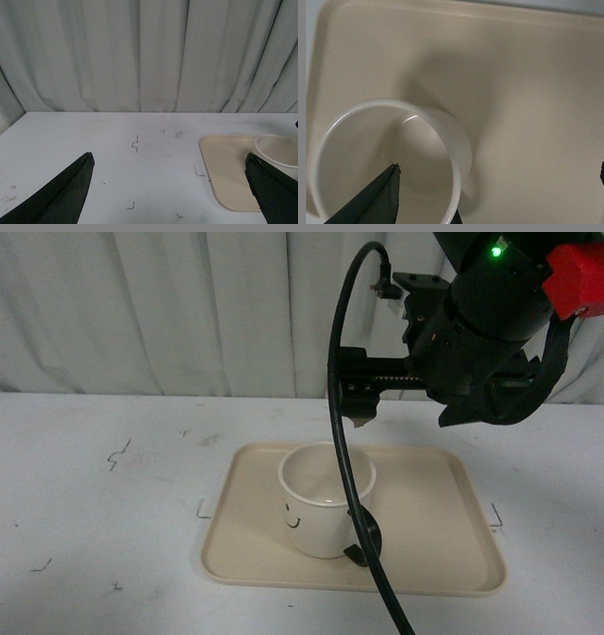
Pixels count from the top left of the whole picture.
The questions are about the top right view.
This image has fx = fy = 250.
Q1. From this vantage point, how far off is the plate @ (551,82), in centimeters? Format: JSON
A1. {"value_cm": 21.5}

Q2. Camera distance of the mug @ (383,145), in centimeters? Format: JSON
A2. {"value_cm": 24.0}

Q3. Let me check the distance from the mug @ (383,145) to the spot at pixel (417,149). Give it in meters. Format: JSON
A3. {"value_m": 0.032}

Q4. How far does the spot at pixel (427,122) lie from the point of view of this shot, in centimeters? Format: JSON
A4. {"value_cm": 14.8}

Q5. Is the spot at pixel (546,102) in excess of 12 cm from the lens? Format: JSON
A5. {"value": true}

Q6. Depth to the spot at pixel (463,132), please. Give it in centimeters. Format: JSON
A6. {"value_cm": 22.8}

